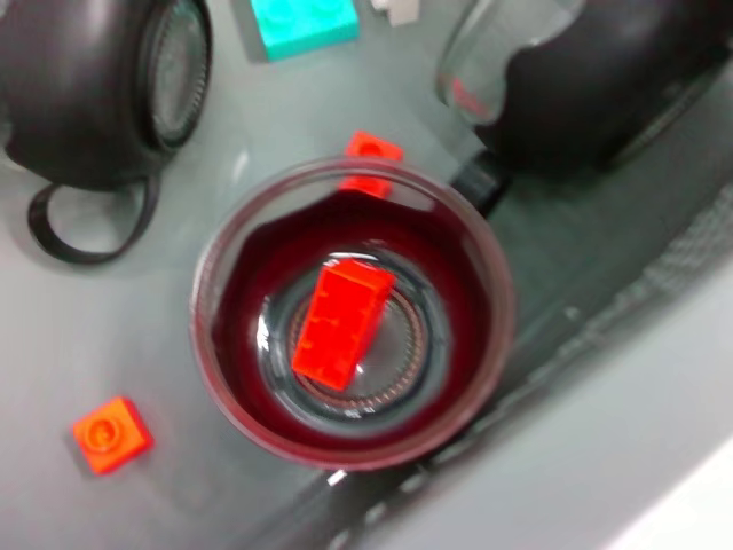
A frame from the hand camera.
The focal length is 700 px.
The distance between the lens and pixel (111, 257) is 21 centimetres.
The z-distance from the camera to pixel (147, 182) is 20 centimetres.
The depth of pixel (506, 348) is 17 centimetres.
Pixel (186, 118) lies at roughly 20 centimetres from the camera.
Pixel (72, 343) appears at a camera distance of 21 centimetres.
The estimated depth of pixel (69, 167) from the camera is 18 centimetres.
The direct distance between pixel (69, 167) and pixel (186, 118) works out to 4 centimetres.
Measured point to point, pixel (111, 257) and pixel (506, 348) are 12 centimetres apart.
